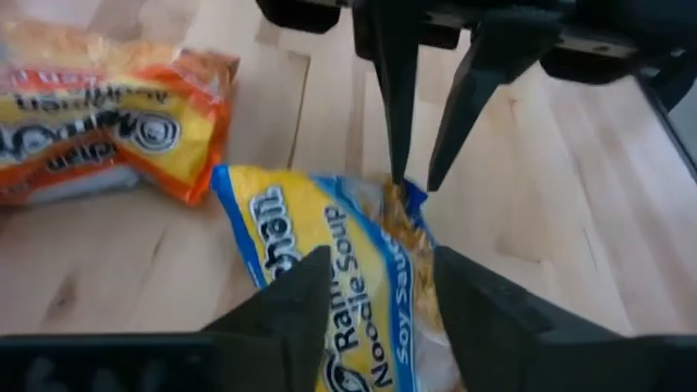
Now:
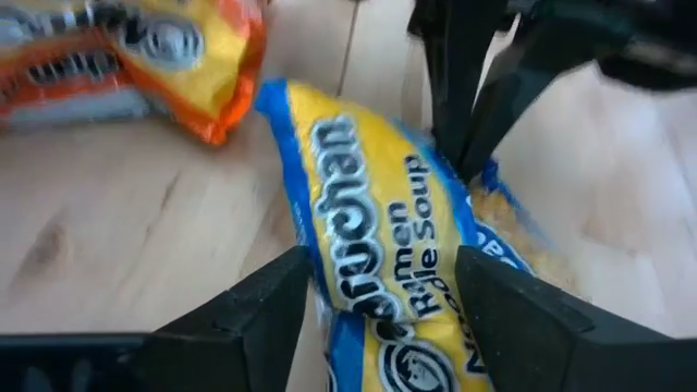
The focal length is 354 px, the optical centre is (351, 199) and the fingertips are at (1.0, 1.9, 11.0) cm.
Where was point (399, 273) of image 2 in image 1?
[334, 302]
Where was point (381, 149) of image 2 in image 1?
[305, 208]
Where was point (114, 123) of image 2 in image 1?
[111, 193]
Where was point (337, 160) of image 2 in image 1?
[270, 225]
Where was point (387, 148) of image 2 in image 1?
[310, 206]
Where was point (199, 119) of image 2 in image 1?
[179, 186]
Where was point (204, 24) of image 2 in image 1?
[179, 115]
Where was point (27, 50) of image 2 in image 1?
[48, 150]
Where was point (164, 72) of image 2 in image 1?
[150, 153]
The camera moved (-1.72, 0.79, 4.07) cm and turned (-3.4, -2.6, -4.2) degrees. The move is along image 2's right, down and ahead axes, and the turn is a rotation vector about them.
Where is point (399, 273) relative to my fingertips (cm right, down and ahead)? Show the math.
Same point in image 1: (334, 302)
Lens distortion: small
Without the rotation = (334, 302) rotated by (3.4, 2.6, 4.2) degrees = (344, 279)
Parallax in x = 344 − 399 = -55 px
Pixels from centre = 344 − 351 = -7 px
Depth = (focal length × move right − pixels from centre × move ahead) / parallax = (354 × (-1.72) − (-7) × 4.07) / (-55) = (-608.88 − (-28.49)) / (-55) = -580.39 / (-55) = 10.6 cm
Right of the camera = (x − centre x) × depth / focal length = (399 − 351) × 10.6 / 354 = 1.4 cm
Down from the camera = (y − centre y) × depth / focal length = (273 − 199) × 10.6 / 354 = 2.2 cm
Offset = (right, down, depth) − fingertips = (1.4, 2.2, 10.6) − (1.0, 1.9, 11.0) = (0.4, 0.3, -0.4) cm
Is that point where the fingertips would close? yes
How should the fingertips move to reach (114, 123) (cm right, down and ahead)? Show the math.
Same point in image 1: (111, 193)
Lens distortion: small
Without the rotation = (111, 193) rotated by (3.4, 2.6, 4.2) degrees = (135, 156)
Parallax in y = 156 − 123 = 33 px
Pixels from centre = 156 − 199 = -43 px
Depth = (focal length × move down − pixels from centre × move ahead) / parallax = (354 × 0.79 − (-43) × 4.07) / 33 = (279.66 − (-175.01)) / 33 = 454.67 / 33 = 13.8 cm
Right of the camera = (x − centre x) × depth / focal length = (114 − 351) × 13.8 / 354 = -9.2 cm
Down from the camera = (y − centre y) × depth / focal length = (123 − 199) × 13.8 / 354 = -3.0 cm
Offset = (right, down, depth) − fingertips = (-9.2, -3.0, 13.8) − (1.0, 1.9, 11.0) = (-10.2, -4.9, 2.8) cm
Is that point where the fingertips would close? no
